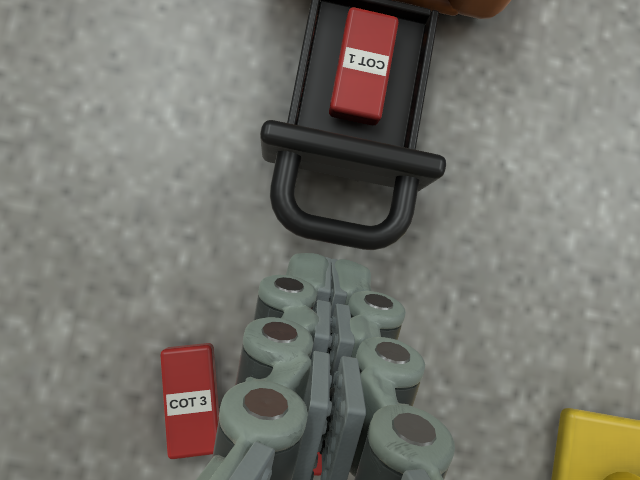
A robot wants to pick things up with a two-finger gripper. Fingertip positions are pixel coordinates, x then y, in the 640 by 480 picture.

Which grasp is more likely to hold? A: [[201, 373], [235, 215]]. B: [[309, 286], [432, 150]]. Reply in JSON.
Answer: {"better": "B", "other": "misses"}

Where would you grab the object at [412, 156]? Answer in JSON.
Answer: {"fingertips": [[321, 279], [349, 128]]}

